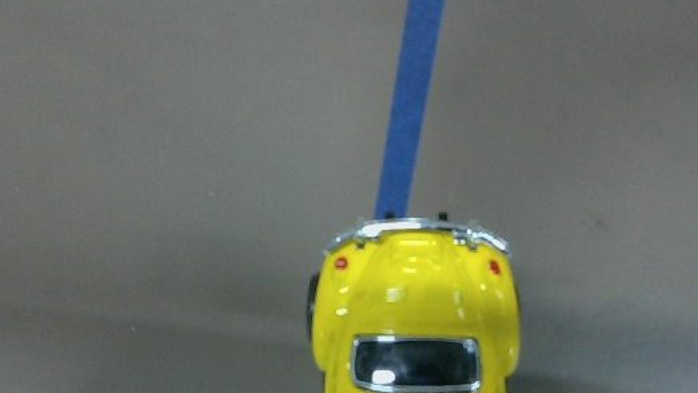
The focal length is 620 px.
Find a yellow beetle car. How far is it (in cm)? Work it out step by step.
Location: (414, 321)
Opposite edges: (324, 380), (505, 380)
Span in the image = 505 - 324 = 181 px
Physical span ≈ 3.8 cm
Distance from the camera = focal length * physical span / span in the image = 620 * 3.8 / 181 = 13.0 cm
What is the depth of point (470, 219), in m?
0.20
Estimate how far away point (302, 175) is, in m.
0.20
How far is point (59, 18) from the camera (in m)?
0.18
